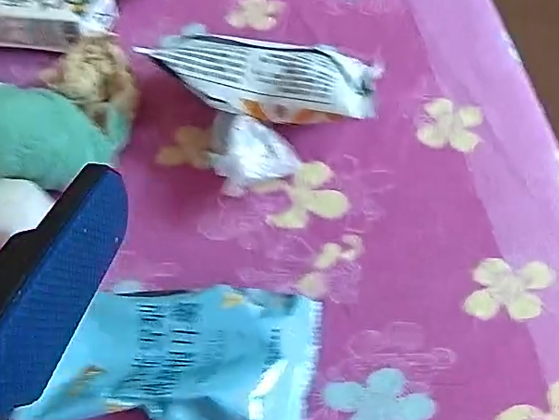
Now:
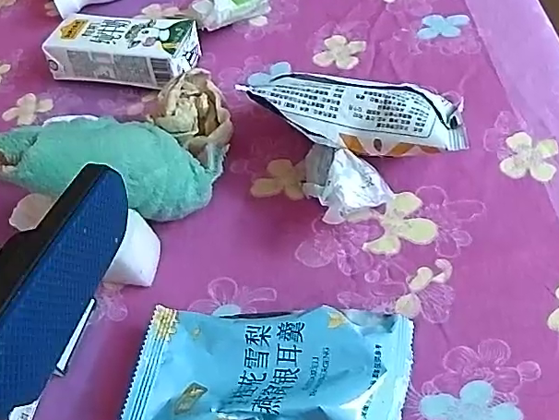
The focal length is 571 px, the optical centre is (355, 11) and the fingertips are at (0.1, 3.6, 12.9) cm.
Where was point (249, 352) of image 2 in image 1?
[143, 333]
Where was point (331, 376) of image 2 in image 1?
[226, 361]
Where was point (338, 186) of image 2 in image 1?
[236, 155]
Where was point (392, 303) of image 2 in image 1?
[296, 281]
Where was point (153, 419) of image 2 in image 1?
[50, 402]
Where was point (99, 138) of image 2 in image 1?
out of view
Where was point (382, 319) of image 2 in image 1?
[284, 300]
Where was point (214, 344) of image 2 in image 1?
[110, 324]
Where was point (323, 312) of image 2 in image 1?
[219, 291]
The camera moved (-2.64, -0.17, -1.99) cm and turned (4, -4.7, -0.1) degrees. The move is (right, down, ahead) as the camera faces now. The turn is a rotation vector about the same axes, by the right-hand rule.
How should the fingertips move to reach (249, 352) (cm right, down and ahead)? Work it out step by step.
In image 1: (143, 333)
Lens distortion: too large to triangulate
Depth by eye ~ 22.2 cm
Right of the camera ~ -4.8 cm
Down from the camera ~ 15.4 cm
From the fingertips = (right, down, depth) - fingertips = (-4.8, 15.4, 22.2) - (0.1, 3.6, 12.9) = (-4.9, 11.8, 9.3) cm
Between the fingers? no
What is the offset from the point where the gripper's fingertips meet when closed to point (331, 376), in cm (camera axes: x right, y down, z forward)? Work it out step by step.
In image 1: (226, 361)
Lens distortion: too large to triangulate
Depth by eye ~ 20.8 cm
Right of the camera ~ -1.1 cm
Down from the camera ~ 15.6 cm
From the fingertips = (right, down, depth) - fingertips = (-1.1, 15.6, 20.8) - (0.1, 3.6, 12.9) = (-1.2, 12.0, 7.9) cm
Between the fingers? no
